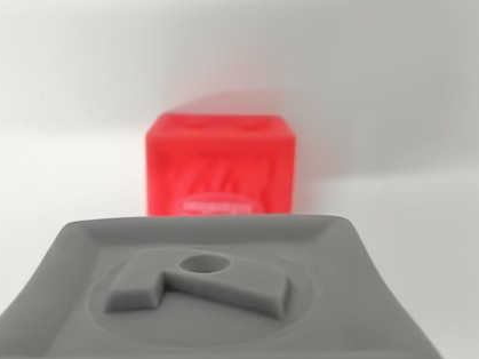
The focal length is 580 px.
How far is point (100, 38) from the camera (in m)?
0.246
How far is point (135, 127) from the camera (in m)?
0.257
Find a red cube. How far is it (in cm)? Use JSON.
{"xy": [215, 165], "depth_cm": 21.0}
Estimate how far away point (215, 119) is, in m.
0.247
